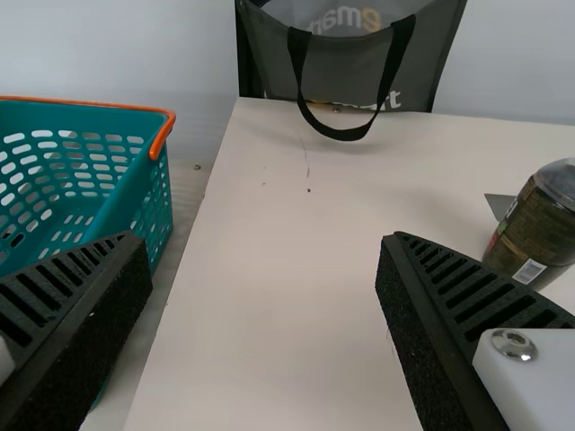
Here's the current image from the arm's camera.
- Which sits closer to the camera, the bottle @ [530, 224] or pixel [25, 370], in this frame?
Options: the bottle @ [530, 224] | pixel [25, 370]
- pixel [25, 370]
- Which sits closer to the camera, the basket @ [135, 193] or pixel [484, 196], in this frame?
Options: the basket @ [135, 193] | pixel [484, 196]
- the basket @ [135, 193]
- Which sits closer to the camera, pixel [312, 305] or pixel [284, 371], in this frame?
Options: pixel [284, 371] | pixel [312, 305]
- pixel [284, 371]
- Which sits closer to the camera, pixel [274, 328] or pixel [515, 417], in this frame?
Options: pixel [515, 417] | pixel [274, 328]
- pixel [515, 417]
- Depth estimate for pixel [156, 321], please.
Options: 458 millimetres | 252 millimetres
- 458 millimetres
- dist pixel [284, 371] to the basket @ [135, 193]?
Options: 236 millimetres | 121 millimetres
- 236 millimetres
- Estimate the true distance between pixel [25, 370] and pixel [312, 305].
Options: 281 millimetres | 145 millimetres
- 281 millimetres
